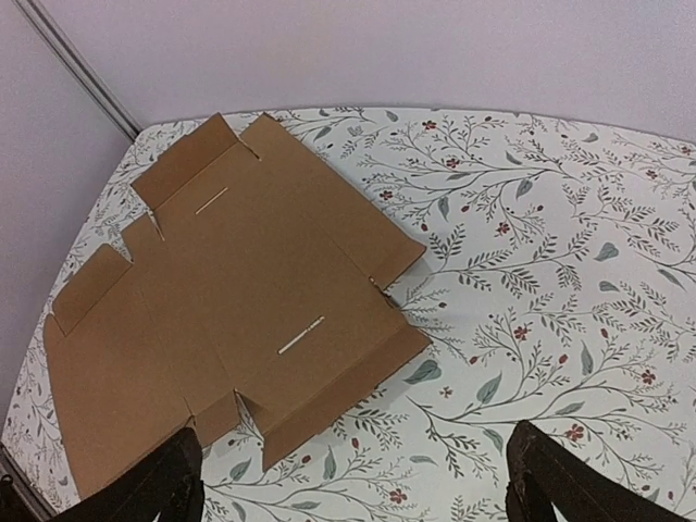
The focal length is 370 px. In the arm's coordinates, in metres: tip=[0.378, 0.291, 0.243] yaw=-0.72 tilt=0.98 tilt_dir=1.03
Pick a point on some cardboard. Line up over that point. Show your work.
Cardboard: pixel (250, 296)
Spot straight below the gripper: (423, 449)
Offset right in the picture ≈ -0.176 m
Offset up in the picture ≈ 0.169 m
Picture right, in the arm's axes = (cos(yaw), sin(yaw)) = (cos(-0.72), sin(-0.72)) = (0.752, -0.659)
Picture up, in the arm's axes = (-sin(yaw), cos(yaw)) = (0.659, 0.752)
Move = offset right × picture right + offset up × picture up = -0.176 × (0.752, -0.659) + 0.169 × (0.659, 0.752) = (-0.021, 0.243) m
Target = tip + move = (0.378, 0.291) + (-0.021, 0.243) = (0.357, 0.534) m
Distance to move = √((-0.021)² + 0.243²) = 0.244 m
Lined up already (within 0.02 m)? 0.244 ≥ 0.02, so no
